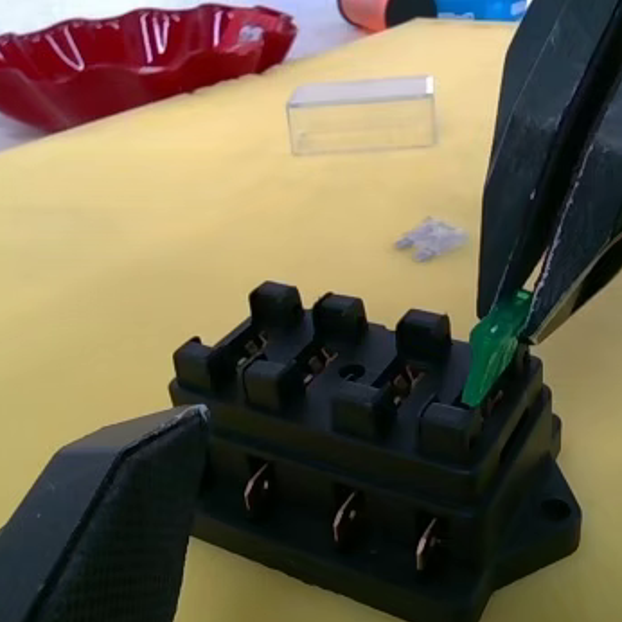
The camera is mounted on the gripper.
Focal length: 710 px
Not the length, the width: how wide is the fuse box?
Looks like 53 millimetres.
The fuse box, length end to end?
It's about 80 millimetres long.
Give me the range from the camera to the green fuse.
113 millimetres or so.
How far is the fuse box from me, looking through this camera?
I'd estimate 119 millimetres.
